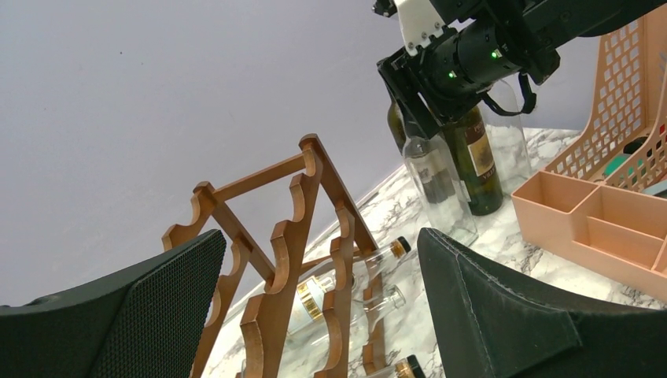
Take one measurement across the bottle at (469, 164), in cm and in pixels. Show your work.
True size ≈ 5.9 cm
Opposite edges: (456, 170), (492, 156)
Size in pixels = sqrt((492 - 456)^2 + (170 - 156)^2) = 39 px
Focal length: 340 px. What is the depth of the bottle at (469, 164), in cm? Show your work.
Distance from the camera = focal length * true size / size in pixels = 340 * 5.9 / 39 = 51.4 cm
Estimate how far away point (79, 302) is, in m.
0.069
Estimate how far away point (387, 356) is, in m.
0.464
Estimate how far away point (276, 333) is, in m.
0.265
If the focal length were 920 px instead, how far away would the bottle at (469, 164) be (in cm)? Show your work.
Distance from the camera = focal length * true size / size in pixels = 920 * 5.9 / 39 = 139.2 cm
